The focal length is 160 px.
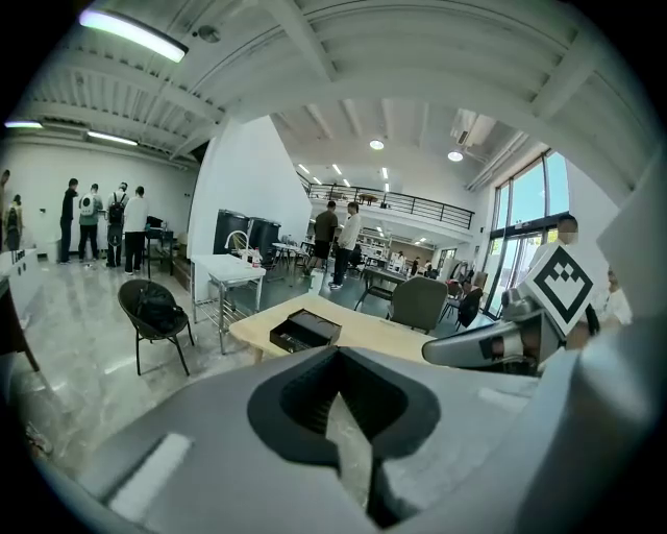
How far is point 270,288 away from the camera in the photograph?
2.341 metres

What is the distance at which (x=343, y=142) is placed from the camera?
19.137ft

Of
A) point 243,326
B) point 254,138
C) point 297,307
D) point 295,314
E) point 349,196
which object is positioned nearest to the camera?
point 243,326

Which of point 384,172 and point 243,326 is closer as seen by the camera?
point 243,326

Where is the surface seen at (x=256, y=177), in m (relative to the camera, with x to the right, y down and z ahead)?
(-1.577, -1.833, 2.721)

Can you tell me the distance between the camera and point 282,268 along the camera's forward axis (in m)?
3.697

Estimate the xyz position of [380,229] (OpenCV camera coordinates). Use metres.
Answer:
(2.035, -1.741, 6.787)

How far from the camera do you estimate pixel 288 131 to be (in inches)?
228.86

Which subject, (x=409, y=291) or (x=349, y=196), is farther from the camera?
(x=349, y=196)

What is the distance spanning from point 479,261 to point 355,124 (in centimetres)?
671.2

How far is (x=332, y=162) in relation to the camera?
20.804 ft

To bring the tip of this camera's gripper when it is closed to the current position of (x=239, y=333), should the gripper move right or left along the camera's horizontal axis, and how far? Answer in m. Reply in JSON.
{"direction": "left", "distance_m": 0.435}

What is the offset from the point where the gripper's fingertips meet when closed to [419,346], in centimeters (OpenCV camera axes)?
(50.7, 42.5, 73.2)

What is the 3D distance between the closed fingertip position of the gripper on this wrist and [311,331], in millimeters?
623

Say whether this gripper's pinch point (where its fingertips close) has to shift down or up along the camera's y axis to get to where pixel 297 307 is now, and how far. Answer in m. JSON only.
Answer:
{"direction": "down", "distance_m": 0.201}

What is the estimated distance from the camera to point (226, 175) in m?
1.984

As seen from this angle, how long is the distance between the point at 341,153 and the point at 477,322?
7891 mm

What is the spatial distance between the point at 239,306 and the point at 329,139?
7685 mm

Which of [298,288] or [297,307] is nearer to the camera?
[297,307]

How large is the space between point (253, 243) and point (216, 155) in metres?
1.758

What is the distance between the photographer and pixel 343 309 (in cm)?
116.3

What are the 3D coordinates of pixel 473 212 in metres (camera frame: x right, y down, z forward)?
(5.640, -2.315, 5.010)

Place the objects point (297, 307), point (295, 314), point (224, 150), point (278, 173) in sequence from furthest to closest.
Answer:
point (278, 173) → point (224, 150) → point (297, 307) → point (295, 314)

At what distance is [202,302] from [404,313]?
6.914ft

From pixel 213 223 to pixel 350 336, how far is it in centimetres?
240.4

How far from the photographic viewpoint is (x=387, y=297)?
2.150 meters

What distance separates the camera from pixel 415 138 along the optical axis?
182.63 inches
